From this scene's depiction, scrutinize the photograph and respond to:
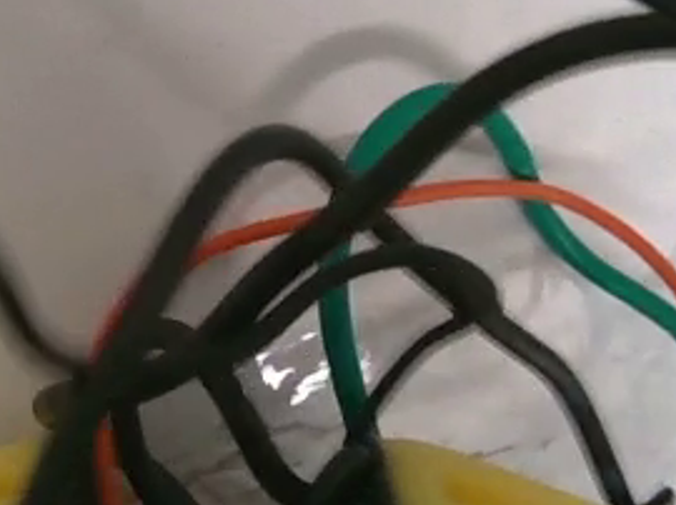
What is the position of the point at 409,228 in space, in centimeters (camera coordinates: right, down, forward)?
(0.8, -0.3, 10.9)

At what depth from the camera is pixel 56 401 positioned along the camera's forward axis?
0.306 ft

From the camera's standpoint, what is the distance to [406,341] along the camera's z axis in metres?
0.113

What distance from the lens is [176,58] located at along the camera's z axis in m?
0.090

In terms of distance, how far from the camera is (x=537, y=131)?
0.114m

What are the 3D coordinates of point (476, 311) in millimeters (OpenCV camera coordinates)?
(15, 6, 113)

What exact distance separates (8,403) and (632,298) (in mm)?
78

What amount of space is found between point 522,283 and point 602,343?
1.7 cm

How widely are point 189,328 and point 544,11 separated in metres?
0.053

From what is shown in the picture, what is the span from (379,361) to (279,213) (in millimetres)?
23

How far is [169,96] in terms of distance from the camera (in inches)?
3.57

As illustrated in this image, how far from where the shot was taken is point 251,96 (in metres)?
0.095

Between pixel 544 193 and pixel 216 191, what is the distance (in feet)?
0.132

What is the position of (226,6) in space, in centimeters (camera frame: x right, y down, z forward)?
(-1.1, -2.3, 9.1)

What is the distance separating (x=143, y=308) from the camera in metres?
0.094

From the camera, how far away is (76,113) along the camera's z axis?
0.087 meters

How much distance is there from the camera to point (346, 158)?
0.336 ft
